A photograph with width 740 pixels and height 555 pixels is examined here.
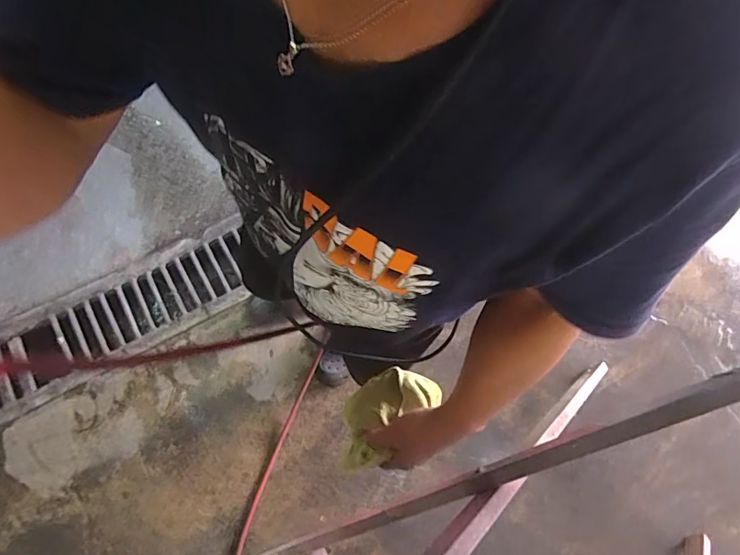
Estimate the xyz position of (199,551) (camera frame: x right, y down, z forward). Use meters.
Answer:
(-0.455, 0.733, 1.191)

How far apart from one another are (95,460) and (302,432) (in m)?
0.597

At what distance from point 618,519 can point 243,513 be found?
3.512ft

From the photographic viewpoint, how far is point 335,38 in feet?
0.667

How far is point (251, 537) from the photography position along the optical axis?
119.8 centimetres

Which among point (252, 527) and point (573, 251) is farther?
point (252, 527)

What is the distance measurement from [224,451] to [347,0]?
1315 millimetres

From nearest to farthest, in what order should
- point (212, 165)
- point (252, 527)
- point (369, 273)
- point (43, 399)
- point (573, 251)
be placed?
point (573, 251) → point (369, 273) → point (252, 527) → point (43, 399) → point (212, 165)

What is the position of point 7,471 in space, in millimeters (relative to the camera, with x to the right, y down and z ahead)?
(-1030, 551, 1263)

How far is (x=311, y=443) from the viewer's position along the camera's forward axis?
50.65 inches

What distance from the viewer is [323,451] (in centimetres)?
128.5

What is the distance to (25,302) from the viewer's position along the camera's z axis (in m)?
1.427

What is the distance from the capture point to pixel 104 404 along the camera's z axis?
1325mm

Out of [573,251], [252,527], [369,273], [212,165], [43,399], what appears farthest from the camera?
[212,165]

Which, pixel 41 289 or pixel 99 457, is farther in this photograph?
pixel 41 289

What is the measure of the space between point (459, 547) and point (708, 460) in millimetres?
1135

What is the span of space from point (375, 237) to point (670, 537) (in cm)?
147.5

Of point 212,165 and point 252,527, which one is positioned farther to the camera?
point 212,165

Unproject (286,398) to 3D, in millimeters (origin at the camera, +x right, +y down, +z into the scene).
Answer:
(-249, 358, 1322)

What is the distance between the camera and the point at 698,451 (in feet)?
4.277

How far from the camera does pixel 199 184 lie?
1.560 m

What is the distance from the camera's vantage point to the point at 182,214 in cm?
153.0

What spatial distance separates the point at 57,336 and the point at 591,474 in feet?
5.553
